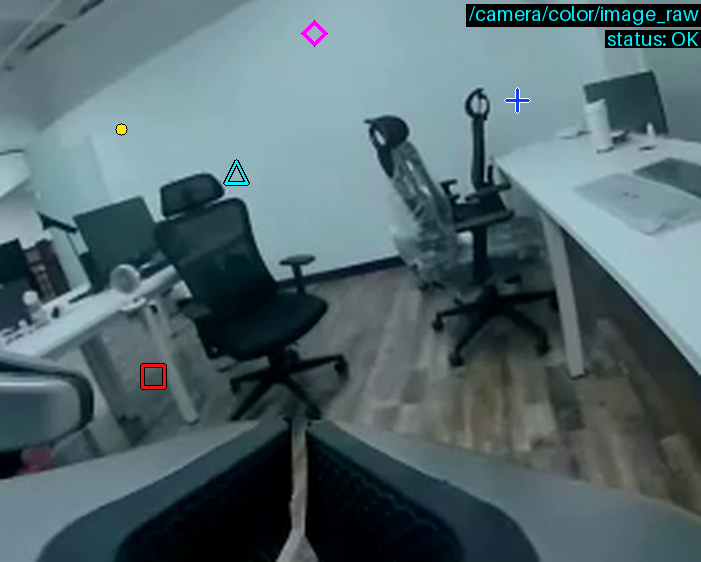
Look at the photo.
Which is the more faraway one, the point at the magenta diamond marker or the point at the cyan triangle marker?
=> point at the cyan triangle marker
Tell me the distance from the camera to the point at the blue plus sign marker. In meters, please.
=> 2.67
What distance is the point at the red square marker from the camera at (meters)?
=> 2.68
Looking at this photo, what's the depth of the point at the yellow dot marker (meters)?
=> 3.47
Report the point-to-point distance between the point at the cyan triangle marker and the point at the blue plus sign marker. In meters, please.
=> 2.36
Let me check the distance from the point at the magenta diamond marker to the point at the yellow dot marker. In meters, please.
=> 2.18
